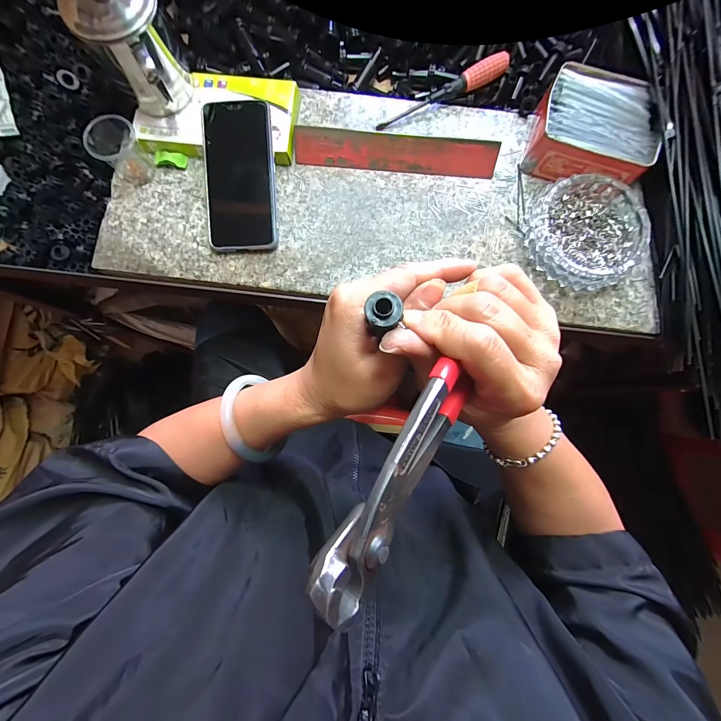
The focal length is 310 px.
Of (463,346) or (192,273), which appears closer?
(463,346)

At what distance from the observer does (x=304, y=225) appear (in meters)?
0.35

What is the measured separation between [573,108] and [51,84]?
0.58 meters

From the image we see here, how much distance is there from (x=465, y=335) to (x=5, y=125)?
21.96 inches

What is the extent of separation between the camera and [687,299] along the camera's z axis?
311 mm

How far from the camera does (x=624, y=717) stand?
0.529 ft

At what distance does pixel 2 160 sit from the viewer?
14.23 inches

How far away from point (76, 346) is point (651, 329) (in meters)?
1.34

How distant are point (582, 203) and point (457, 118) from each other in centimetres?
18.0

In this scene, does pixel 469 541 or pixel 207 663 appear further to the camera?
pixel 469 541

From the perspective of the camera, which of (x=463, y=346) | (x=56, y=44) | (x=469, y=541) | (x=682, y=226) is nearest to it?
(x=463, y=346)

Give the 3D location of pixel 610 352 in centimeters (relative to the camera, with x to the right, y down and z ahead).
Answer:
(68.5, -2.1, 84.0)

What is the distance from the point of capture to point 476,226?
35.5cm

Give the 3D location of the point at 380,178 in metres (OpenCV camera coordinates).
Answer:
(0.024, -0.214, 0.361)

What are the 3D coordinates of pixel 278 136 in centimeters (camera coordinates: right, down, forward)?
(-9.2, -25.1, 34.3)

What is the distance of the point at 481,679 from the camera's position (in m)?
0.17

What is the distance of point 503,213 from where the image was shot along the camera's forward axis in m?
0.36

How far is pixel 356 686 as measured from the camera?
0.15 metres

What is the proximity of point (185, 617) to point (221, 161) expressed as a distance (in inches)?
15.77

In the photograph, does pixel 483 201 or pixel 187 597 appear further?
pixel 483 201

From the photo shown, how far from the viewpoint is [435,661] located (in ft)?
0.56

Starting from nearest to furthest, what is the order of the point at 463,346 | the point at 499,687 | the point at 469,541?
the point at 463,346 → the point at 499,687 → the point at 469,541

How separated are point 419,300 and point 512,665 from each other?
207 mm
